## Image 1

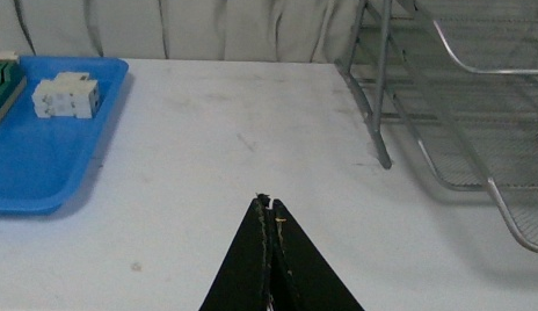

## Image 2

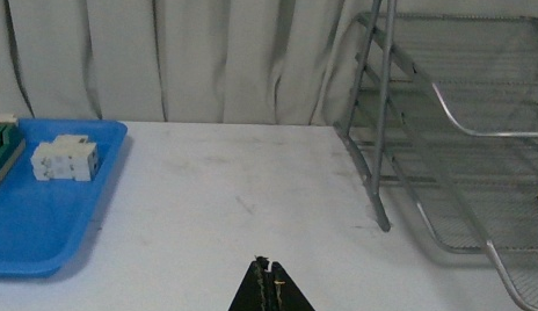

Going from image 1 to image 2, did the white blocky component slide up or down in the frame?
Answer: Down
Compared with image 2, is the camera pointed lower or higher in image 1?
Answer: Lower
